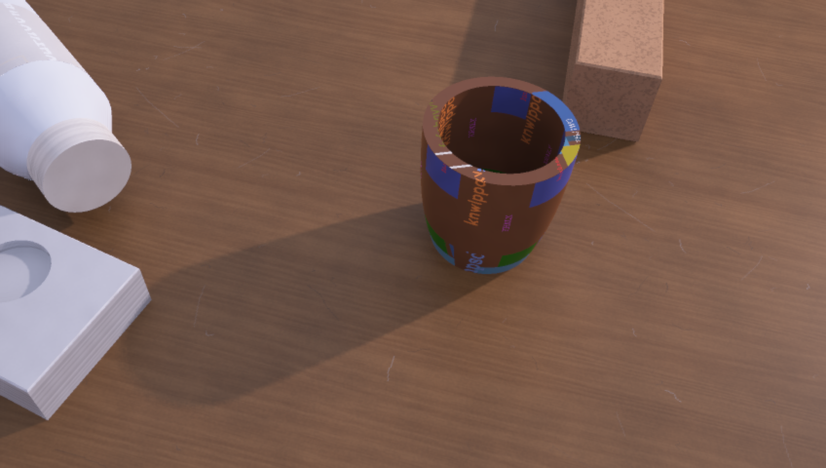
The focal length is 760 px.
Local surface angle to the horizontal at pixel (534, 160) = 85°
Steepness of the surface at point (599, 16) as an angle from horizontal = 0°
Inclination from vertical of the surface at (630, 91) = 0°
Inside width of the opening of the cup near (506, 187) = 4.0 cm
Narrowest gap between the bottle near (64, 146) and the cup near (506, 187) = 10.1 cm
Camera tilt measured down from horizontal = 51°
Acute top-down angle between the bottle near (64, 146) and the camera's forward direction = 43°
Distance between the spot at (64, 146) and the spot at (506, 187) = 14.2 cm
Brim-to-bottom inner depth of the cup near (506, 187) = 4.9 cm
